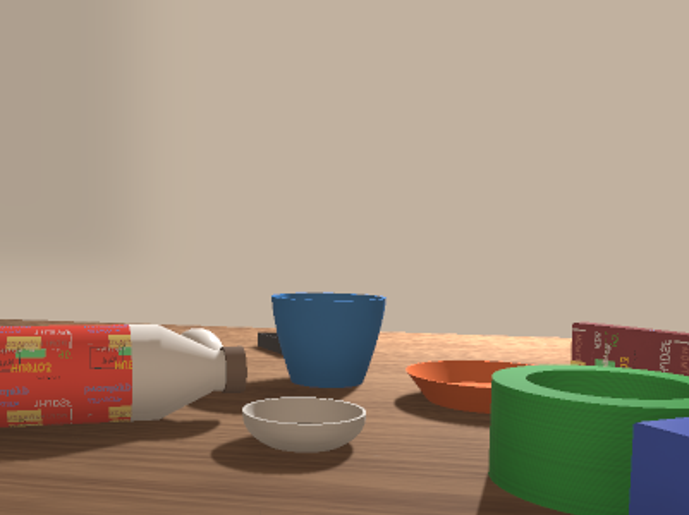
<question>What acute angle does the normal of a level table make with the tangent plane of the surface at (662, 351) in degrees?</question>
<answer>0</answer>
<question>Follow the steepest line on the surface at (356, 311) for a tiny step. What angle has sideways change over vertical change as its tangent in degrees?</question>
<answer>8</answer>
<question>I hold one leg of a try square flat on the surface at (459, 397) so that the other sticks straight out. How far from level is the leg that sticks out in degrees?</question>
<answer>38</answer>
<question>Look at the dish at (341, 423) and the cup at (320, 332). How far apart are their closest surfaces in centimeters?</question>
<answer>11.8</answer>
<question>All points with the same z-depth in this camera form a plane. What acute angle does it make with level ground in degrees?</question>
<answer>89</answer>
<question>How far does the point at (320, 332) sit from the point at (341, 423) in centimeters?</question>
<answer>18.0</answer>
